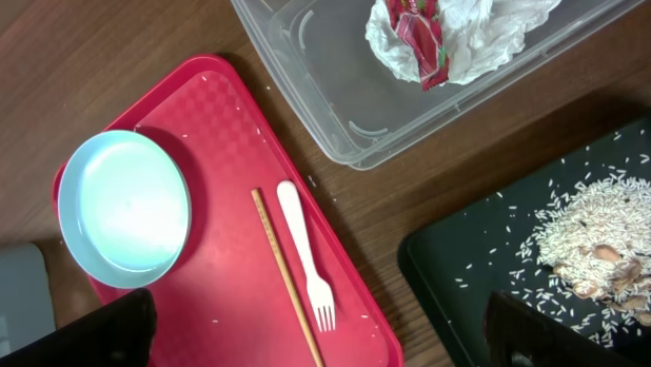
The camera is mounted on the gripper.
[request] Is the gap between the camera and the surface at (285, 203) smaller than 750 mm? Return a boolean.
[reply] True
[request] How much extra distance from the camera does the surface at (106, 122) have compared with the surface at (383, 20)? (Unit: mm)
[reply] 106
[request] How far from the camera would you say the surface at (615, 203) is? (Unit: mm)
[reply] 302
